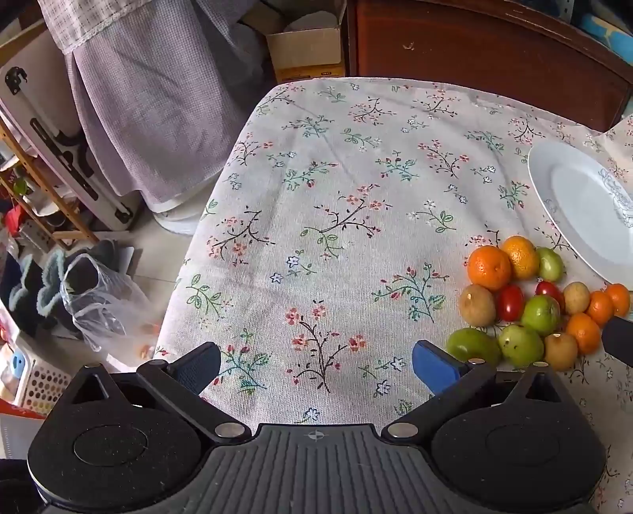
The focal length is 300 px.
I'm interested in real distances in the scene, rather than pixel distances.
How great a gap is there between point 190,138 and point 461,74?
459mm

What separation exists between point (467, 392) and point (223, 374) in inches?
5.91

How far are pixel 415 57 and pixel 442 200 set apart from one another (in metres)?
0.217

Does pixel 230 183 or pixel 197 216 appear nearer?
pixel 230 183

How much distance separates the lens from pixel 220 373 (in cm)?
17.7

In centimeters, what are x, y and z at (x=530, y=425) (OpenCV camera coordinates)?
(5.2, 3.8, 5.1)

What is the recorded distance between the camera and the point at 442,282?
0.651 ft

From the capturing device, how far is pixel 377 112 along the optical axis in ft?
1.011

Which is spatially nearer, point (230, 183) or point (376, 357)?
point (376, 357)

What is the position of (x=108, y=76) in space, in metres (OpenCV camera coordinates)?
(-0.344, -0.323, 0.313)

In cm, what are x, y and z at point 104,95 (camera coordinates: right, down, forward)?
(-36.2, -30.2, 33.4)

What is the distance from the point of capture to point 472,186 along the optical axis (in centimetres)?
24.0

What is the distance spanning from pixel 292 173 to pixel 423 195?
0.122 m

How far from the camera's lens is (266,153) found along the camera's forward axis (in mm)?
280

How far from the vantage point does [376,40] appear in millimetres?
276

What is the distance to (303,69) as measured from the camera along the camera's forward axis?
43.8 centimetres

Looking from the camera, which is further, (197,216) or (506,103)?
(197,216)

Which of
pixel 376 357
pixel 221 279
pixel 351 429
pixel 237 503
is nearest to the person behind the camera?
pixel 237 503

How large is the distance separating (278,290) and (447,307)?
119 mm

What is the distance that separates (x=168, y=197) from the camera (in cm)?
52.9

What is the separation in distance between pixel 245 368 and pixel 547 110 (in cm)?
50.6

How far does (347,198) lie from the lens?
245mm

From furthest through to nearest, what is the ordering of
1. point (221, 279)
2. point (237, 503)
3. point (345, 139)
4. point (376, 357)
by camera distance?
point (345, 139) → point (221, 279) → point (376, 357) → point (237, 503)
